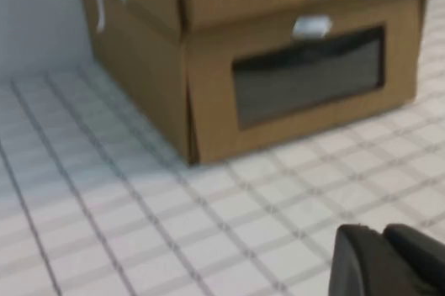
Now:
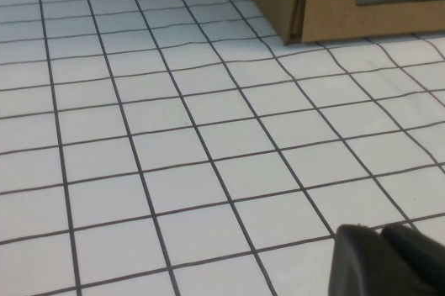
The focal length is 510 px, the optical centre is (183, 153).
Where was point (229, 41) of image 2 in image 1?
[139, 173]
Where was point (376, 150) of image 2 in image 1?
[280, 259]
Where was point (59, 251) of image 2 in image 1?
out of view
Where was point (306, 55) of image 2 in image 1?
[209, 175]
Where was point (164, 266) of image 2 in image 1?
out of view
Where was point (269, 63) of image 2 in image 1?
[178, 189]
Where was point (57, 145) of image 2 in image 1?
out of view
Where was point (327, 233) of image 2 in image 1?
out of view
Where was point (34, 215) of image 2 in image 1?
out of view
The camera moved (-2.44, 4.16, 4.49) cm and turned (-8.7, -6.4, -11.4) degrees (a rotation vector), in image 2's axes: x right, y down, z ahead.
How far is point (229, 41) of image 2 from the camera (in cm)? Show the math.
In image 1: (139, 173)
Lens distortion: small
With the camera's turn undone = (139, 173) rotated by (8.7, 6.4, 11.4) degrees = (200, 92)
Parallax in y = 92 - 41 = 51 px
Pixels from centre = 92 - 153 = -61 px
Depth = (focal length * move down - pixels from centre * move ahead) / parallax = (510 * 4.16 - (-61) * 4.49) / 51 = (2121.6 - (-273.89)) / 51 = 2395.49 / 51 = 47.0 cm
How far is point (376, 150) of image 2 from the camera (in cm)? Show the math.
In image 1: (280, 259)
Lens distortion: small
With the camera's turn undone = (280, 259) rotated by (8.7, 6.4, 11.4) degrees = (322, 205)
Parallax in y = 205 - 150 = 55 px
Pixels from centre = 205 - 153 = 52 px
Depth = (focal length * move down - pixels from centre * move ahead) / parallax = (510 * 4.16 - 52 * 4.49) / 55 = (2121.6 - 233.48) / 55 = 1888.12 / 55 = 34.3 cm
